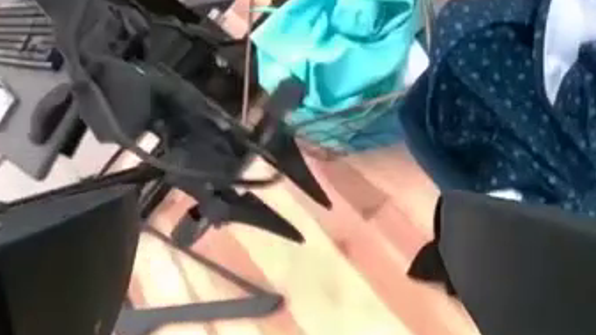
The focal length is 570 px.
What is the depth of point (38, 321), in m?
0.071
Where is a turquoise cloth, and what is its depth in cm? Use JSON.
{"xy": [335, 39], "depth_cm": 60.7}
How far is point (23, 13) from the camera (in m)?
1.353
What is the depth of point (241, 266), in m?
0.717
